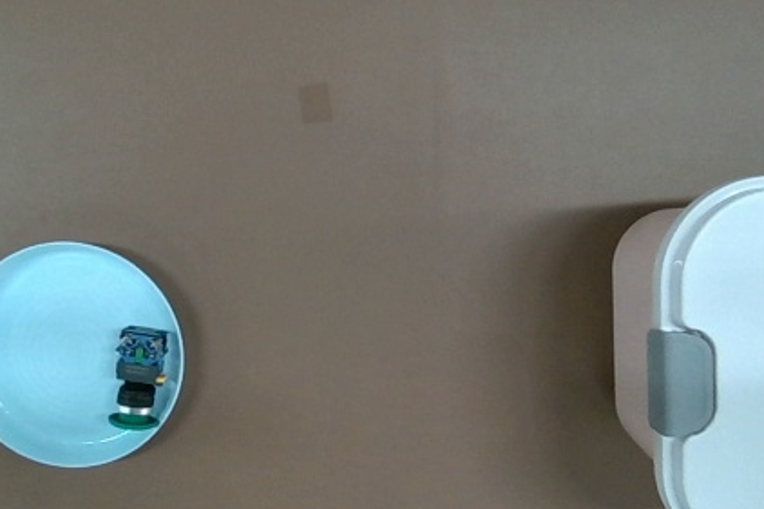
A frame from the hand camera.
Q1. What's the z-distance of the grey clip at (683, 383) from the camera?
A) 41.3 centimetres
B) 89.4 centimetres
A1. A

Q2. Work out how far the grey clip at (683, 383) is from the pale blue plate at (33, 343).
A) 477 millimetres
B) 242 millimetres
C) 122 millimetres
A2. A

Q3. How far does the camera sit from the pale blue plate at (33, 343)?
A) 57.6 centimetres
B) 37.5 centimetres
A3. A

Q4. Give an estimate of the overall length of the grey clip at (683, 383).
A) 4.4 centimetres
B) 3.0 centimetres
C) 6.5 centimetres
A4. C

